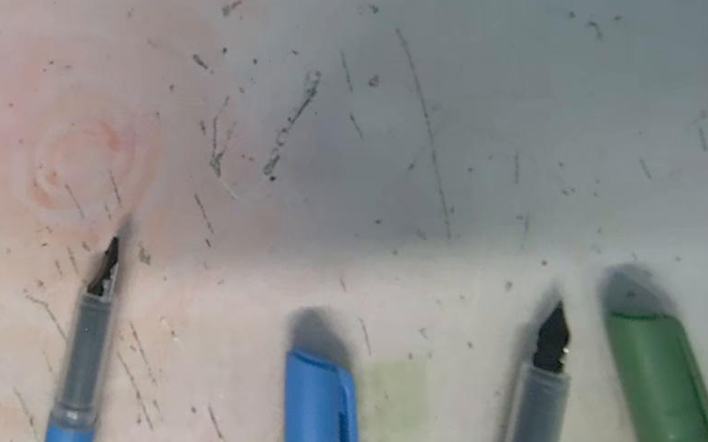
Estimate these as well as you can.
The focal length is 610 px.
Question: Camera distance of the brown pen seen at 527,441? A rough figure will do.
Answer: 17 cm.

Question: Say the depth of the surface at 435,142. A rough figure will do.
Answer: 16 cm.

Question: Looking at this photo, what's the depth of the surface at 389,119? A rough figure will do.
Answer: 16 cm.

Question: Distance of the surface at 32,15 from camera < 6 cm? Return a boolean.
Answer: False

Question: How far is the surface at 413,424 from me, looking through this camera? A rough figure will do.
Answer: 17 cm.

Question: Any idea how far the brown pen seen at 527,441 is from the surface at 318,47? A rough figure will do.
Answer: 10 cm.

Question: The surface at 318,47 — depth? A rough figure will do.
Answer: 16 cm.

Question: Checking: how far is the surface at 130,46 from my camera right now? A rough figure will do.
Answer: 15 cm.

